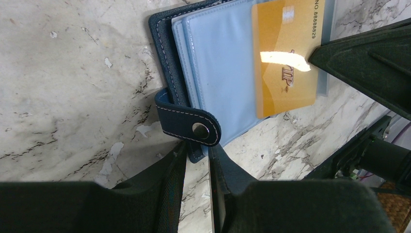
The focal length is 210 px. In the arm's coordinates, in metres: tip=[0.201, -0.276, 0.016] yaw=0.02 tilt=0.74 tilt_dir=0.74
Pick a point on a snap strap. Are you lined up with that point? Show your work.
Snap strap: at (187, 121)
Spot straight below the gripper: (197, 145)
Gap right in the image ≈ -0.019 m
Gap up in the image ≈ 0.032 m
Image right, in the arm's axes = (cos(yaw), sin(yaw)) = (cos(0.02), sin(0.02)) = (1.000, 0.020)
Image up, in the arm's axes = (-sin(yaw), cos(yaw)) = (-0.020, 1.000)
Move = gap right · image right + gap up · image up = -0.019 · (1.000, 0.020) + 0.032 · (-0.020, 1.000) = (-0.020, 0.032) m
New position = tip + move = (0.201, -0.276) + (-0.020, 0.032) = (0.181, -0.244) m
Distance to move = √((-0.020)² + 0.032²) = 0.038 m
Lined up (within 0.02 m)? 0.038 ≥ 0.02, so no
